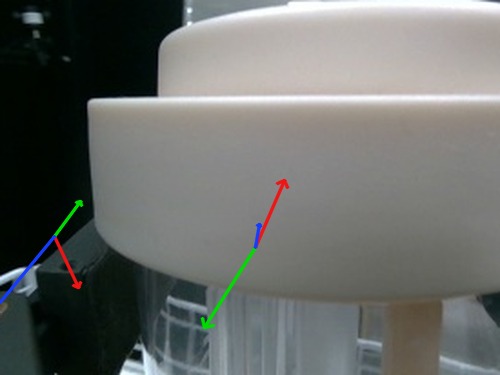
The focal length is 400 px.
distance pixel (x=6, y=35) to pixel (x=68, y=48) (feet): 0.5
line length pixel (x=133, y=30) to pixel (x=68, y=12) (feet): 0.6
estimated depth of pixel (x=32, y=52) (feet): 4.0
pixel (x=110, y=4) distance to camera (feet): 4.2
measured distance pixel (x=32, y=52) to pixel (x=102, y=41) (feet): 0.7
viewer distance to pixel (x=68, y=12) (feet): 4.1
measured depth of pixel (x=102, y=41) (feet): 4.3
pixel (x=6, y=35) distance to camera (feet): 3.8
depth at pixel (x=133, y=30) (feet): 4.2
